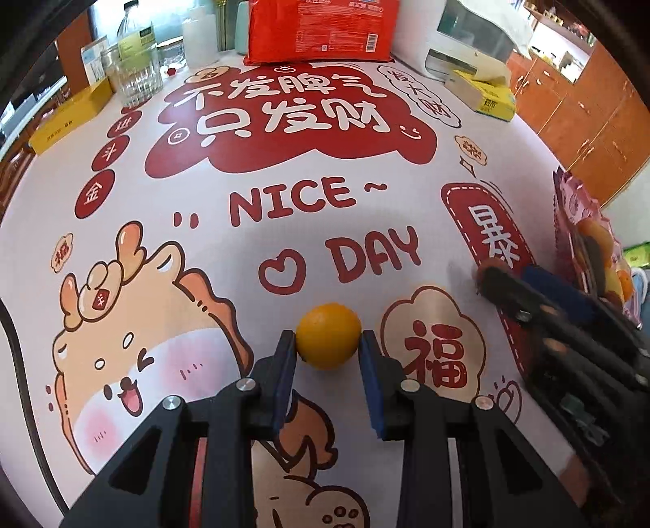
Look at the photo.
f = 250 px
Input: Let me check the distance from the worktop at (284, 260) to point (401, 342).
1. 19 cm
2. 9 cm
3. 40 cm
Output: 2.
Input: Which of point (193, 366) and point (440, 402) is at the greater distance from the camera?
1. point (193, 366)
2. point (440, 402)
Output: 1.
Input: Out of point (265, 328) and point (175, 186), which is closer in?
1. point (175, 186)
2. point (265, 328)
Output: 2.
